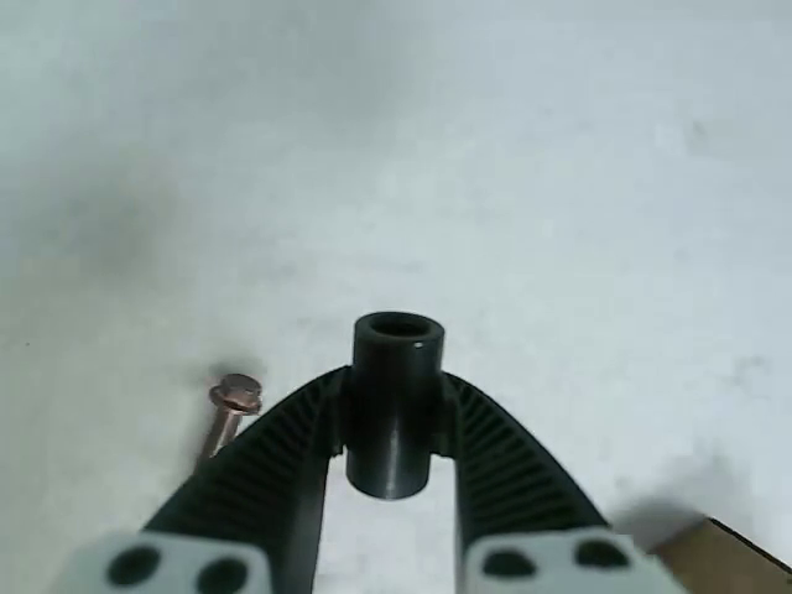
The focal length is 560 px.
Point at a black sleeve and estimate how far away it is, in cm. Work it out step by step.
Pixel: (396, 340)
Opposite edges: (386, 499), (396, 312)
Size in pixels = √((396 − 386)² + (499 − 312)²) = 187 px
True size ≈ 4.2 cm
Depth = focal length × true size ÷ size in pixels = 560 × 4.2 ÷ 187 = 12.6 cm
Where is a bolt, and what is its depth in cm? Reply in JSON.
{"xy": [225, 415], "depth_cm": 21.6}
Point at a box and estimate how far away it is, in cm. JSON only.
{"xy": [733, 561], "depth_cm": 24.2}
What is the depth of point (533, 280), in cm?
24.5
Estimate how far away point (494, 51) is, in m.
0.23
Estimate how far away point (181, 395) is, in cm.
22.0
